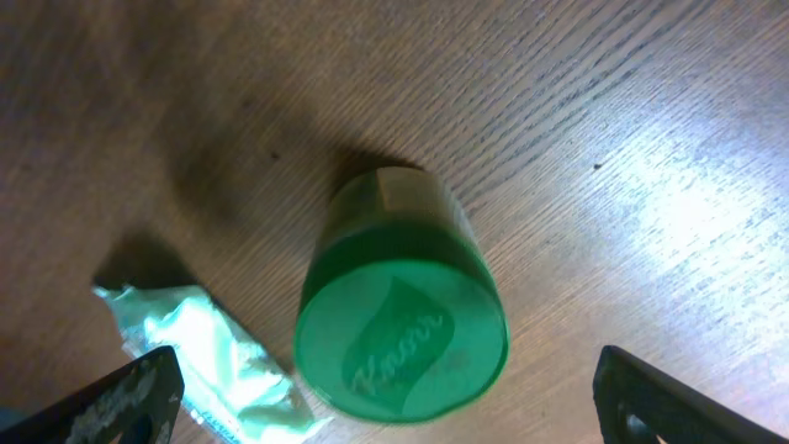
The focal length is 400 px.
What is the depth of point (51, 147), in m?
0.18
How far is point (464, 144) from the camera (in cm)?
18.1
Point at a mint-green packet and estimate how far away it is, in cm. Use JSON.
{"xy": [242, 401], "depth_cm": 19.4}
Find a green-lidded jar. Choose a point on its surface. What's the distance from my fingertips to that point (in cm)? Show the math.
Where the fingertips would meet: at (390, 367), depth ≈ 9.5 cm
Green-lidded jar: at (401, 345), depth ≈ 12.1 cm
Ahead = object depth − fingertip depth = 12.1 − 9.5 = 2.6 cm
Right of the fingertips ≈ 0.3 cm
Down from the fingertips ≈ 0.3 cm
Straight-line distance = √(ahead² + right² + down²) = √(2.6² + 0.3² + 0.3²) = 2.6 cm
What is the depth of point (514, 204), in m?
0.19
